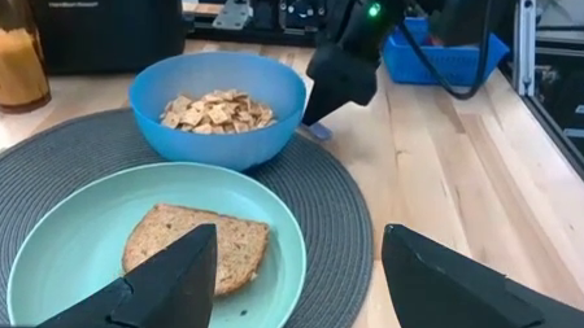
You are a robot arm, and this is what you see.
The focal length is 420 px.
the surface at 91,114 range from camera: 0.476 m
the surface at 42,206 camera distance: 0.354 m
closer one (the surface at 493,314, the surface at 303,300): the surface at 493,314
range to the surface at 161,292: 0.067 m
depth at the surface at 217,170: 0.358 m
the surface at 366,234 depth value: 0.357 m
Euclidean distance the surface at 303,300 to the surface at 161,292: 0.246 m
